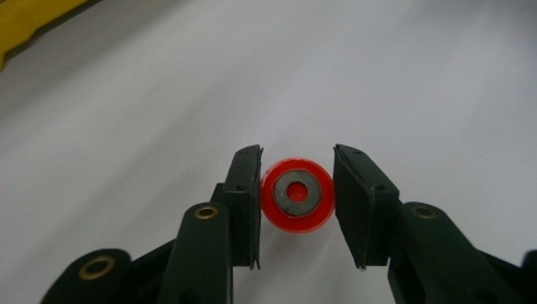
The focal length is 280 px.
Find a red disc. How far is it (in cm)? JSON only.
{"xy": [300, 224], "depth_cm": 8.9}
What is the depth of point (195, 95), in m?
0.164
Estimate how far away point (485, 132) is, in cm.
16.1
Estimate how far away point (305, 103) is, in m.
0.165
